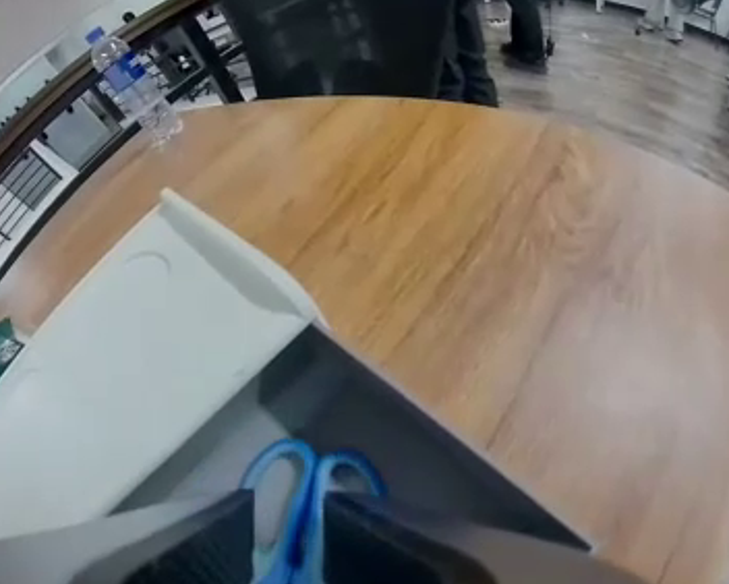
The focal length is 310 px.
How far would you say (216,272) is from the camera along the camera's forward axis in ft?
0.419

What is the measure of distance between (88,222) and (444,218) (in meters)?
0.532

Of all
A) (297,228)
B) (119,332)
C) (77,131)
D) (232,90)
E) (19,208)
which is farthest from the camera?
(77,131)

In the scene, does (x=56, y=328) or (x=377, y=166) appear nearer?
(x=56, y=328)

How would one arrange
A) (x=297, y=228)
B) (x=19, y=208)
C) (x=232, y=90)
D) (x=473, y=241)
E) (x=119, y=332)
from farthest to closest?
(x=19, y=208)
(x=232, y=90)
(x=297, y=228)
(x=473, y=241)
(x=119, y=332)

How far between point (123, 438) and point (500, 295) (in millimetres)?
201

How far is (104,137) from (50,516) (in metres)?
6.645

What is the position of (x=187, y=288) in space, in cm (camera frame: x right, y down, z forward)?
(-7.9, -0.3, 12.7)

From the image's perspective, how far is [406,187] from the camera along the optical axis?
246mm

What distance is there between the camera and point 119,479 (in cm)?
8.2

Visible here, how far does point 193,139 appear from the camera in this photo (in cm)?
43.7

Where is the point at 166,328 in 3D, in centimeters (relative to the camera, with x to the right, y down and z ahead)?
(-8.5, 1.4, 11.7)

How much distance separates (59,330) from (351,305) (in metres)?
0.181

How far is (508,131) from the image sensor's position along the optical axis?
26.7 centimetres

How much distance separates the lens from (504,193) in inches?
8.82

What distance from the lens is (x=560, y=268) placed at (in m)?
0.182

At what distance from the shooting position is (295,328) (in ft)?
0.345

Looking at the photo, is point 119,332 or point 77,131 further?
point 77,131

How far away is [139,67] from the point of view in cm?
38.4

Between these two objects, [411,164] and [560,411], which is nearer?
[560,411]

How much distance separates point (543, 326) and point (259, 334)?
0.146 meters

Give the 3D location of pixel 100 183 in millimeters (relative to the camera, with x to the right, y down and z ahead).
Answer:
(-511, -244, 483)

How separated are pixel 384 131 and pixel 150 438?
319mm
